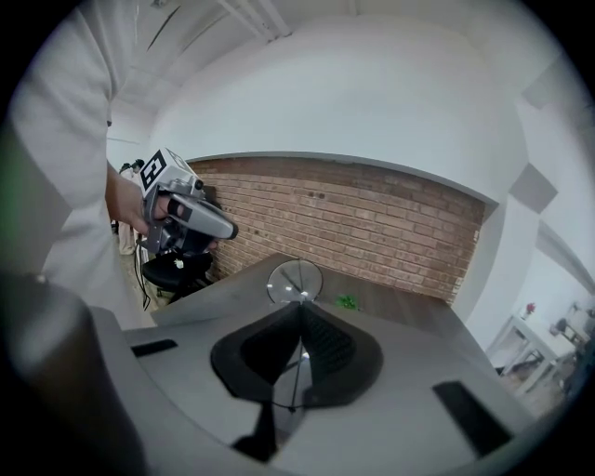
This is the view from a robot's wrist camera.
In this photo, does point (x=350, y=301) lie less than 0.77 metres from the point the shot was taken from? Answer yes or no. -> Yes.
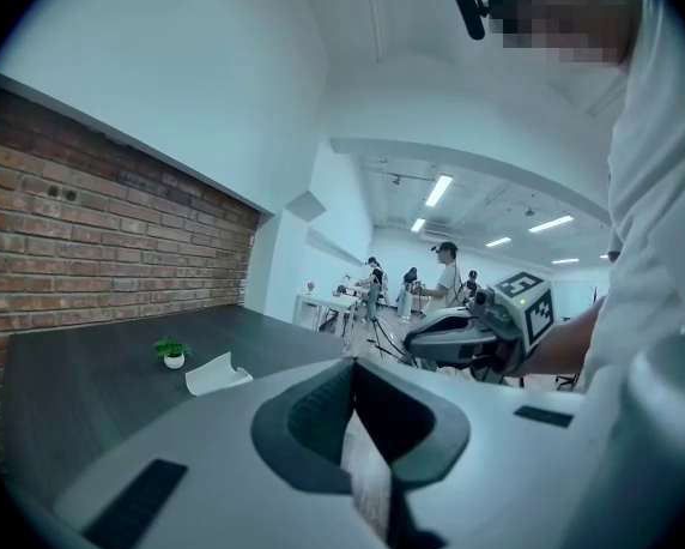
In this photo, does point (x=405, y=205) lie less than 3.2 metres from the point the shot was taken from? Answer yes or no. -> No.
